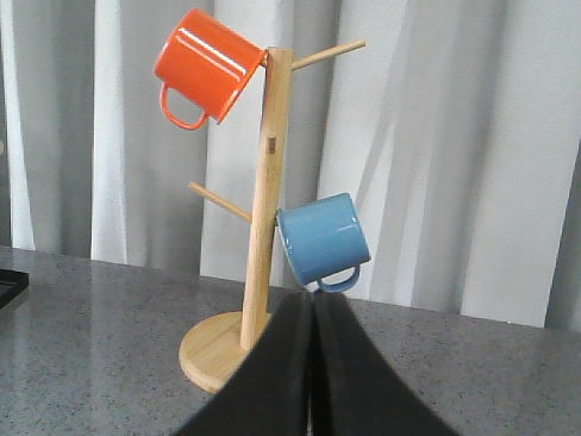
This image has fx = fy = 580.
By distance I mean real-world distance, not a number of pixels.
Measured point to point, the spot at pixel (135, 392) and the spot at pixel (285, 188) are 289 millimetres apart.
Weighing the spot at pixel (285, 188) against the spot at pixel (135, 392) for camera distance, the nearer is the spot at pixel (135, 392).
Looking through the camera, the spot at pixel (39, 240) is about 748 millimetres away.
The z-distance from the camera to the spot at pixel (441, 347) is 611 millimetres.
The depth of the spot at pixel (492, 384) is 560 millimetres.
Of the spot at pixel (437, 100) and the spot at pixel (18, 219), the camera is closer to the spot at pixel (437, 100).
